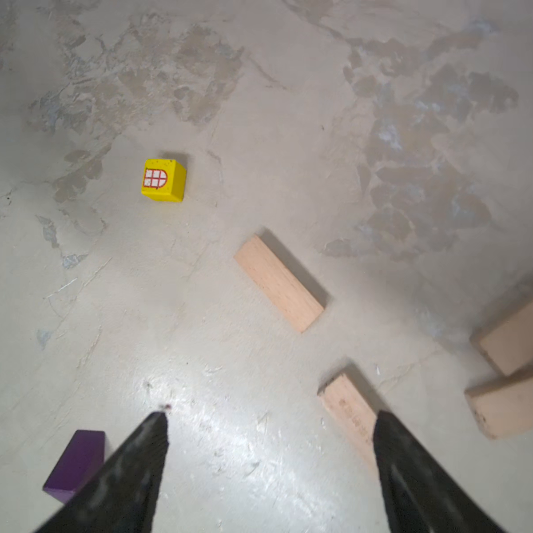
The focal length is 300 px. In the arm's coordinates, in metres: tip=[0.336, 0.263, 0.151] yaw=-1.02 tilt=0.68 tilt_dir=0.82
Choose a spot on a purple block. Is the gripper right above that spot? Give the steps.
Purple block: pixel (76, 459)
Where the gripper would land: (306, 368)
Gap right in the picture ≈ -0.182 m
Gap up in the picture ≈ -0.068 m
Picture right, in the arm's axes = (cos(yaw), sin(yaw)) = (cos(-1.02), sin(-1.02)) = (0.523, -0.852)
Picture up, in the arm's axes = (-sin(yaw), cos(yaw)) = (0.852, 0.523)
Move = gap right × picture right + gap up × picture up = -0.182 × (0.523, -0.852) + (-0.068) × (0.852, 0.523) = (-0.153, 0.119) m
New position = tip + move = (0.336, 0.263) + (-0.153, 0.119) = (0.183, 0.382) m
Length of the move = √((-0.153)² + 0.119²) = 0.194 m
Lined up (within 0.02 m)? 0.194 ≥ 0.02, so no
